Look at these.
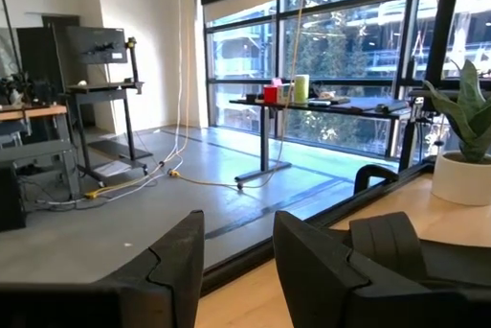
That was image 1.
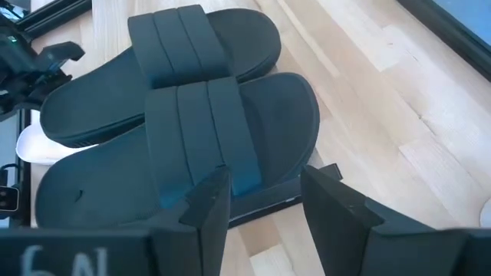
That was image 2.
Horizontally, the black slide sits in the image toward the left.
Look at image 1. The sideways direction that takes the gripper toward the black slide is right.
